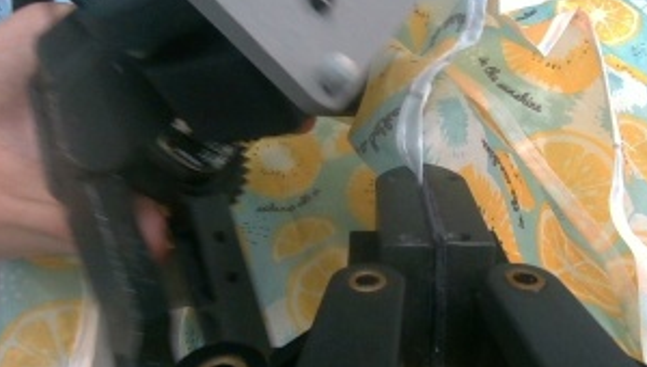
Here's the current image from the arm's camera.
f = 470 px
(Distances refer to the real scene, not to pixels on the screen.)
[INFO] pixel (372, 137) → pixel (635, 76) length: 18.9 centimeters
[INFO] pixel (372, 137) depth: 15.8 centimeters
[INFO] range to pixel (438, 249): 7.9 centimeters
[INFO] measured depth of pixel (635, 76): 24.7 centimeters
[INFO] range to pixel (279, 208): 24.2 centimeters
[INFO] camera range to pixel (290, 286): 21.9 centimeters
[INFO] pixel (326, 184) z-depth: 24.4 centimeters
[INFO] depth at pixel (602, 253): 18.2 centimeters
